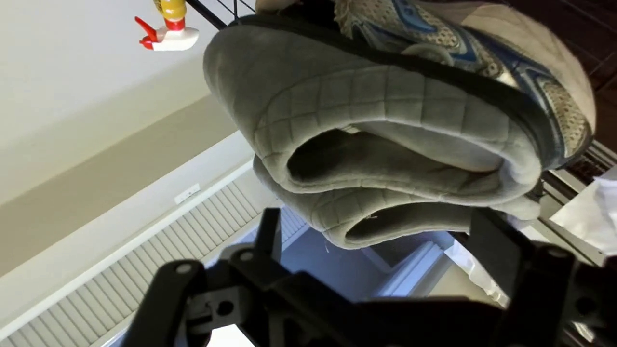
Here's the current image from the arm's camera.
**What distance separates the point at (89,60) from the camera?**
I'd say 97.5 cm.

**What's the depth to the point at (108,268)?**
I'd estimate 137.7 cm.

**Could you estimate how far the point at (61,153) is from the camera?**
The point at (61,153) sits about 111.6 cm away.

**Compute the depth of the point at (603,212) in camera coordinates.**
Maybe 27.1 cm.

**camera to the point at (368,179) distance pls**
I'd estimate 25.1 cm.

